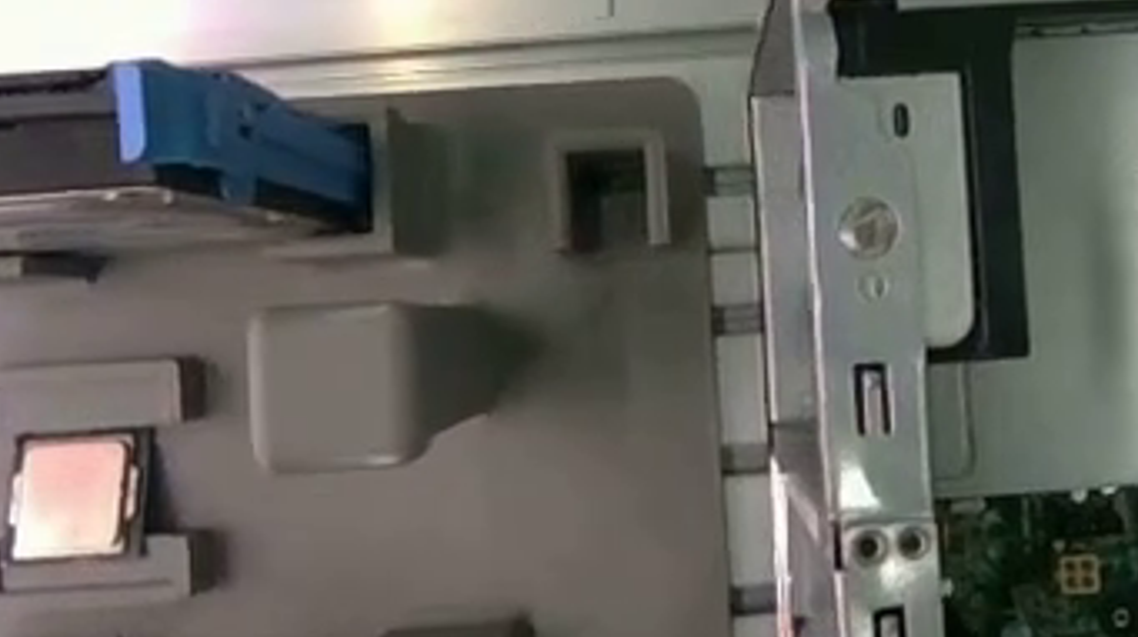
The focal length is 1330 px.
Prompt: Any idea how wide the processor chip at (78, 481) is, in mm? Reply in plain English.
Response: My estimate is 34 millimetres.

